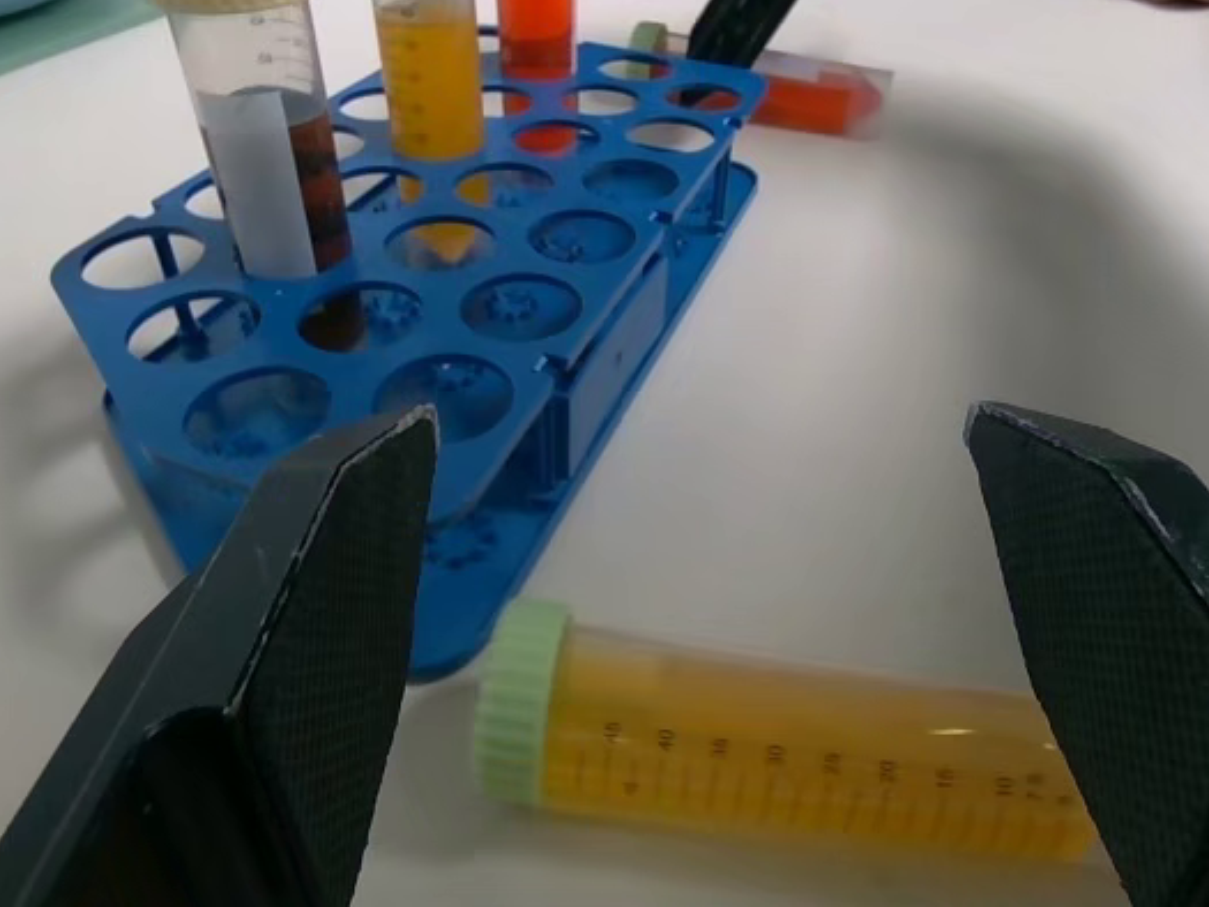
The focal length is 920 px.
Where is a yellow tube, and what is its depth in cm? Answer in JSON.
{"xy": [807, 747], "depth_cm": 14.9}
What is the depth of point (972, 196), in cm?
34.9
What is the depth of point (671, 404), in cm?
24.9
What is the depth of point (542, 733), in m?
0.143
